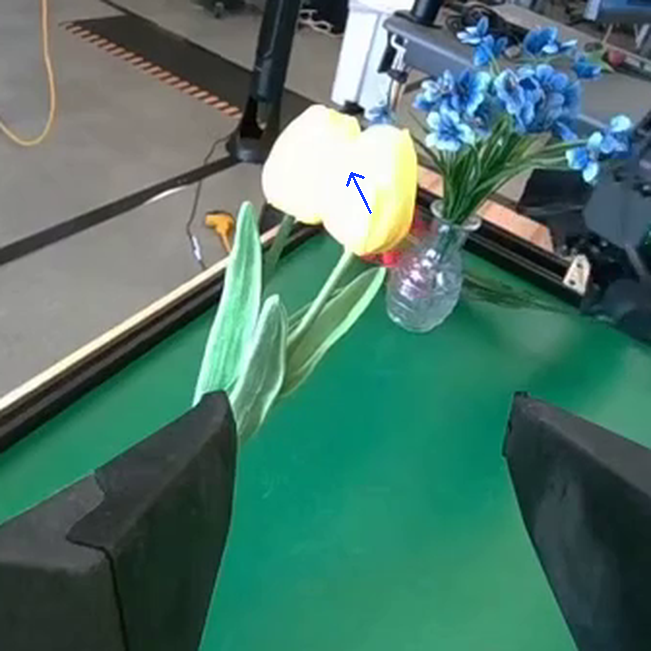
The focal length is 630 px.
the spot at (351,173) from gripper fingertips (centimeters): 13.6
